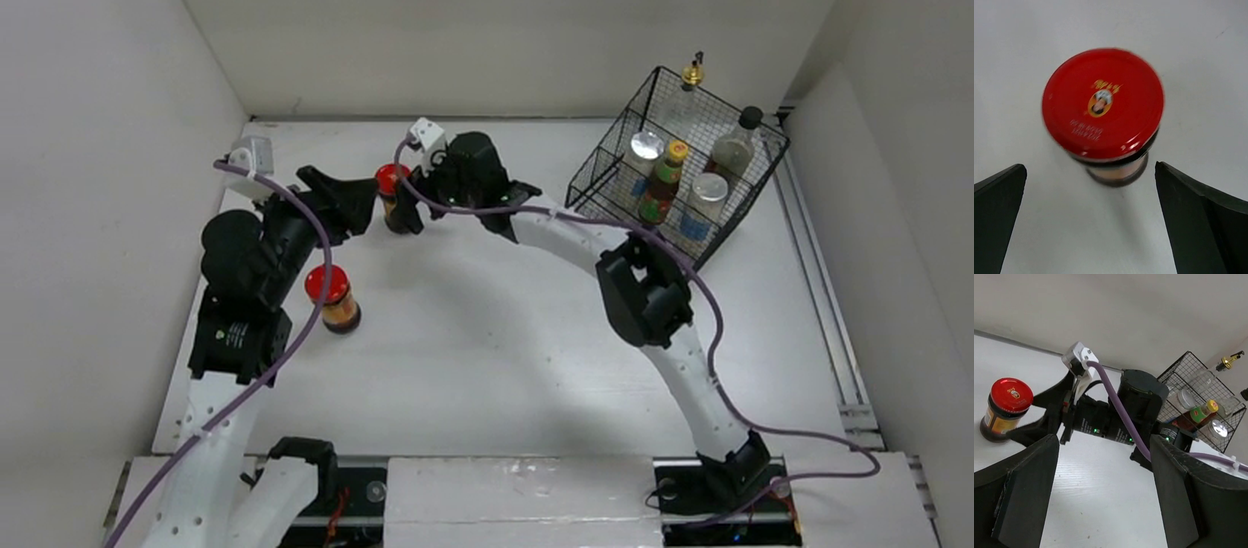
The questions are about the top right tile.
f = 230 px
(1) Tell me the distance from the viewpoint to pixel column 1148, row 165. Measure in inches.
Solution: Roughly 9 in
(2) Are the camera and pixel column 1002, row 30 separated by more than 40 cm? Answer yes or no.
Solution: No
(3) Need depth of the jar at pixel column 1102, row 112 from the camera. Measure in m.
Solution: Roughly 0.12 m
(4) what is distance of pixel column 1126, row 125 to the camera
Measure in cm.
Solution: Roughly 11 cm
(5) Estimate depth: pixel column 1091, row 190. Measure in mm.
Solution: Roughly 234 mm
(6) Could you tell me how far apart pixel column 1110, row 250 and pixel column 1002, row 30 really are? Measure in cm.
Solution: Roughly 33 cm
